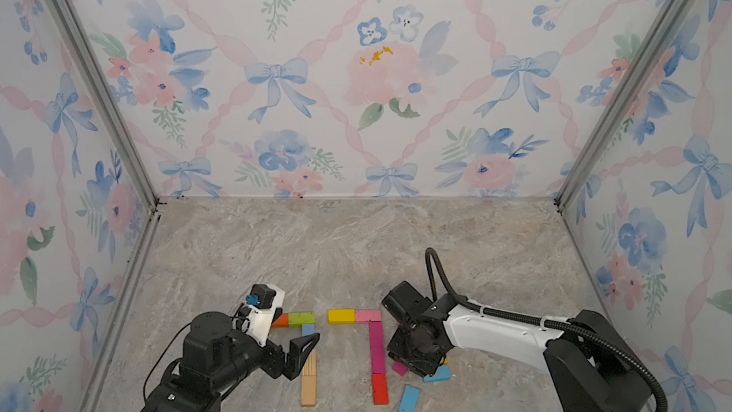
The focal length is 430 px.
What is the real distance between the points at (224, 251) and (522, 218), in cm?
82.0
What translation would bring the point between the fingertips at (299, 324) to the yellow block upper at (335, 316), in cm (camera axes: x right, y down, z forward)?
6.5, 2.4, 22.3
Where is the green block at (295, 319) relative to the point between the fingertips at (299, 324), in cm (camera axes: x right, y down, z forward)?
-2.6, 2.9, 21.7
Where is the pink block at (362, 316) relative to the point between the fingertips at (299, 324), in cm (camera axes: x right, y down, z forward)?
12.7, 2.4, 22.5
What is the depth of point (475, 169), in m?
1.20
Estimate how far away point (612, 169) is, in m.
1.07
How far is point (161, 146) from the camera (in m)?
1.13
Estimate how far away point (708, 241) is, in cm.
79.3
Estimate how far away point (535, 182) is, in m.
1.24
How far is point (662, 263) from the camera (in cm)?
90.6
